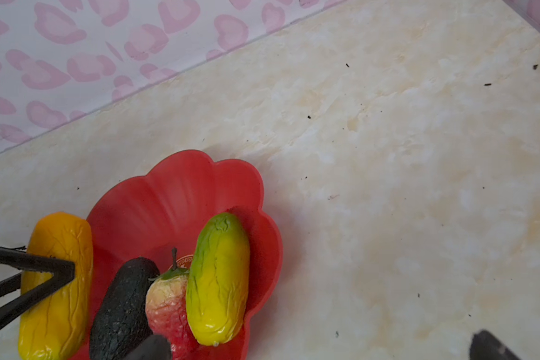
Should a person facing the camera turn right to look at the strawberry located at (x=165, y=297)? Yes.
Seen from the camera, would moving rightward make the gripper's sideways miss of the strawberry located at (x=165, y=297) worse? Yes.
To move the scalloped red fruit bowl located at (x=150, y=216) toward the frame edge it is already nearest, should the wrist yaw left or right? Right.
